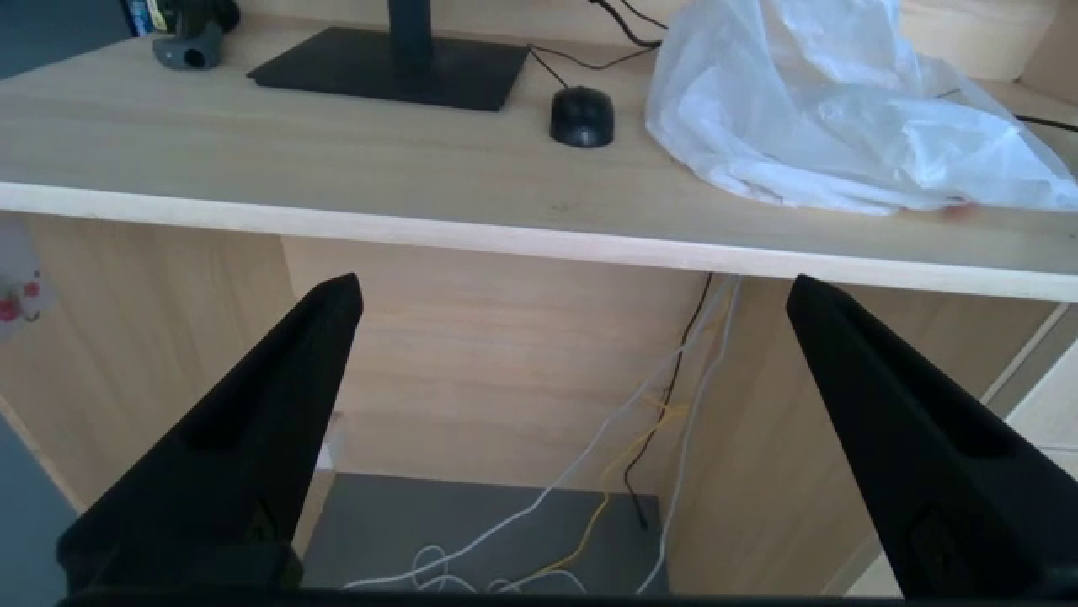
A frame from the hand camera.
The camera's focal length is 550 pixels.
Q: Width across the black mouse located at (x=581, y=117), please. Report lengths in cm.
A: 4.7
